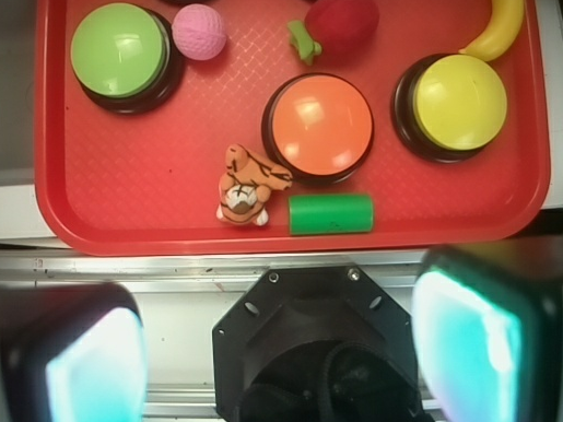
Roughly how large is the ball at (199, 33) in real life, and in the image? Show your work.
Actual size ≈ 3.8 cm
Edge pixels: (199, 4), (199, 59)
Size in the image = 59 - 4 = 55 px
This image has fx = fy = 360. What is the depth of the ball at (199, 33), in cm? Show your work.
Distance from the camera = focal length · actual size / size in the image = 360 · 3.8 / 55 = 24.9 cm
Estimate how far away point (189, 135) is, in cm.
28.3
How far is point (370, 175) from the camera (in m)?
0.286
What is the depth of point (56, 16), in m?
0.278
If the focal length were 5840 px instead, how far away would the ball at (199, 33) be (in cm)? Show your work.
Distance from the camera = focal length · actual size / size in the image = 5840 · 3.8 / 55 = 403.5 cm
